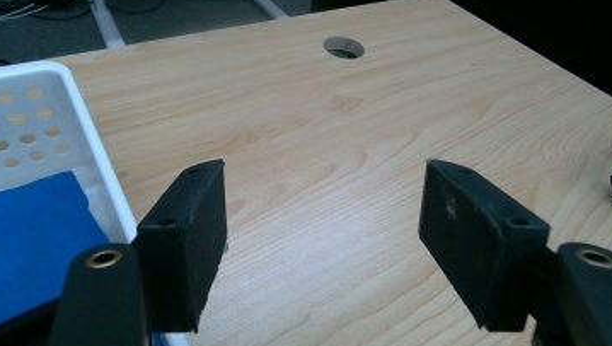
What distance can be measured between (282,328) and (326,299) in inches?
1.32

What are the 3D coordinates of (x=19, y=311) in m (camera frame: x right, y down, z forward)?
(-0.126, 0.061, 0.157)

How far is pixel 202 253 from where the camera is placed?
7.8 cm

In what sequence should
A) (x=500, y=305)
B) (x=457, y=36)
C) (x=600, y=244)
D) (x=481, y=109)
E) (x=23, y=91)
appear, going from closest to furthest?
(x=500, y=305) < (x=23, y=91) < (x=600, y=244) < (x=481, y=109) < (x=457, y=36)

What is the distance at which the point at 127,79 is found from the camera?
34.2cm

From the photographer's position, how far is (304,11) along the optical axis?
6.056ft

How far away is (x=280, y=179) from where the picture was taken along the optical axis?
29.1 centimetres

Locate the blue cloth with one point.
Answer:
[7,247]

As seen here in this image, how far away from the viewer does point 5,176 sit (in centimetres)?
23.6

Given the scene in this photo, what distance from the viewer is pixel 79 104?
19.5 centimetres

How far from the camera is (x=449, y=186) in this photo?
0.088 meters

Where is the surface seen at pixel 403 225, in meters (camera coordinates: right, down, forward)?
(0.072, 0.039, 0.280)

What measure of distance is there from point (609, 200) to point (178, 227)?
0.391 metres

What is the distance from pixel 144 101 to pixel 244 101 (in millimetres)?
91

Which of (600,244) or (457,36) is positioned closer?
(600,244)

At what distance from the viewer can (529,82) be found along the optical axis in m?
0.448

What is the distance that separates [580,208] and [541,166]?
49 mm

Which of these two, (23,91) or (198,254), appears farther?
(23,91)
